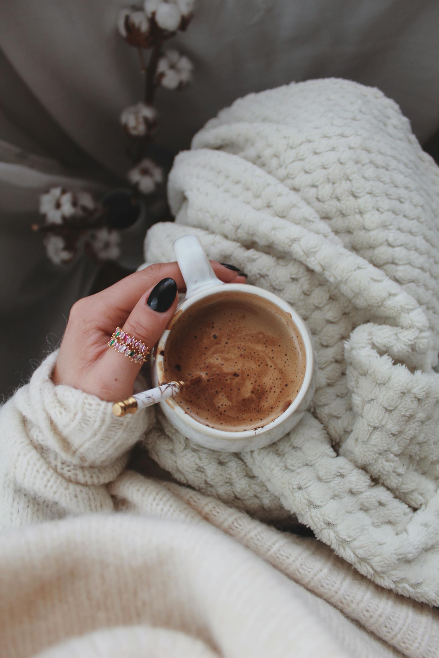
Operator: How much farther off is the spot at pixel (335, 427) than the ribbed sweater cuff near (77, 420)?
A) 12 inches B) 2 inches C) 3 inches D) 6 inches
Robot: B)
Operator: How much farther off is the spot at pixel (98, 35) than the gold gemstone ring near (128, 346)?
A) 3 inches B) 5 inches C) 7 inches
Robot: B)
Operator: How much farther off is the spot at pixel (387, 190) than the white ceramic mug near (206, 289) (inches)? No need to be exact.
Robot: 2 inches.
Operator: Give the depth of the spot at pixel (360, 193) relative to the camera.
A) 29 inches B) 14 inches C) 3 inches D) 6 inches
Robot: B)
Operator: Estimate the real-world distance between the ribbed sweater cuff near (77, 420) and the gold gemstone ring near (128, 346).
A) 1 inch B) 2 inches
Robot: B)
